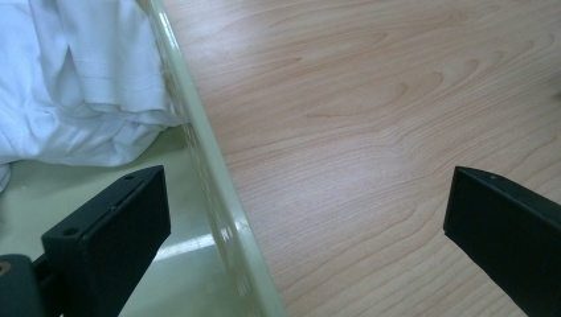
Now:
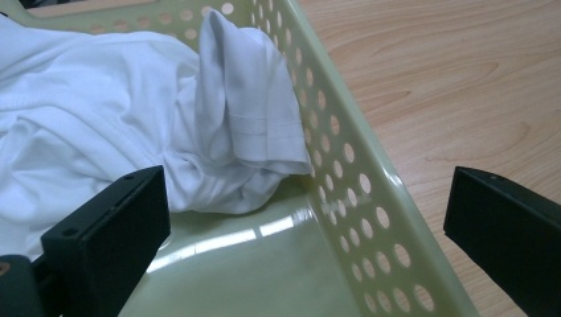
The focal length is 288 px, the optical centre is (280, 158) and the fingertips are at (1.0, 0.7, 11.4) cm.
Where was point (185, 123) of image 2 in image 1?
[44, 76]
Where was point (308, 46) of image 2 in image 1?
out of view
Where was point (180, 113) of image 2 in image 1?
[41, 67]
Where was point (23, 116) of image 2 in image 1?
out of view
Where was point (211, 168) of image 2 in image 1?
[71, 118]
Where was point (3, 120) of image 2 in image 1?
out of view
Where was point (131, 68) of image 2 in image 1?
out of view
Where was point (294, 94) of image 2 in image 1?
[156, 49]
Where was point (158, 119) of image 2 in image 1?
[21, 75]
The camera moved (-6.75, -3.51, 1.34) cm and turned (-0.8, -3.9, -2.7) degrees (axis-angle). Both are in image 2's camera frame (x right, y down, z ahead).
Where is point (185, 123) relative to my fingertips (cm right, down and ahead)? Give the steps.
Same point in image 1: (44, 76)
Lens distortion: small
Corrected for the turn = (44, 76) rotated by (0.8, 3.9, 2.7) degrees = (78, 66)
Disparity in x = 78 - 185 = -107 px
Pixels from centre = 78 - 280 = -202 px
Depth = (focal length × move right - pixels from centre × move ahead) / disparity = (288 × (-6.75) - (-202) × 1.34) / (-107) = (-1944 - (-270.68)) / (-107) = -1673.32 / (-107) = 15.6 cm
Right of the camera = (x - centre x) × depth / focal length = (185 - 280) × 15.6 / 288 = -5.1 cm
Down from the camera = (y - centre y) × depth / focal length = (123 - 158) × 15.6 / 288 = -1.9 cm
From the fingertips = (right, down, depth) - fingertips = (-5.1, -1.9, 15.6) - (1.0, 0.7, 11.4) = (-6.1, -2.6, 4.2) cm
If I closed now, would that point be between the fingertips? no
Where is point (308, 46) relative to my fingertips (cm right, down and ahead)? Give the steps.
Same point in image 1: out of view, so can't triangulate
Depth by eye ≈ 13.6 cm
Right of the camera = (x - centre x) × depth / focal length = (308 - 280) × 13.6 / 288 = 1.3 cm
Down from the camera = (y - centre y) × depth / focal length = (46 - 158) × 13.6 / 288 = -5.3 cm
From the fingertips = (right, down, depth) - fingertips = (1.3, -5.3, 13.6) - (1.0, 0.7, 11.4) = (0.3, -6.0, 2.2) cm
If I closed now, would that point be between the fingertips? no
